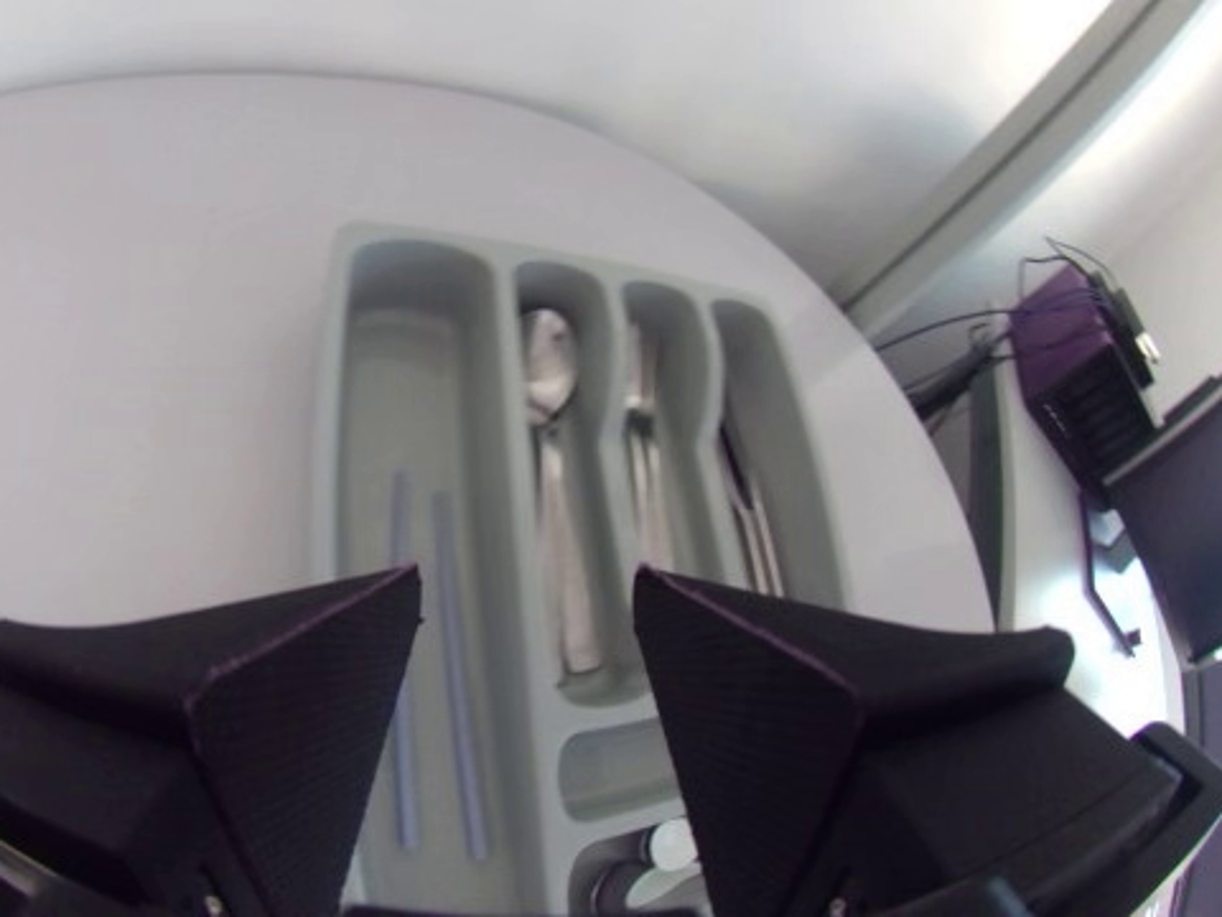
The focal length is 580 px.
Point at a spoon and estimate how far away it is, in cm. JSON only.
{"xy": [548, 334], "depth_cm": 31.8}
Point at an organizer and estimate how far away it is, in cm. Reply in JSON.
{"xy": [423, 459], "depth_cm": 28.9}
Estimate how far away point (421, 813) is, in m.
0.208
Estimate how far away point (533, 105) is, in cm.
51.7
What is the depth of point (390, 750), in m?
0.217
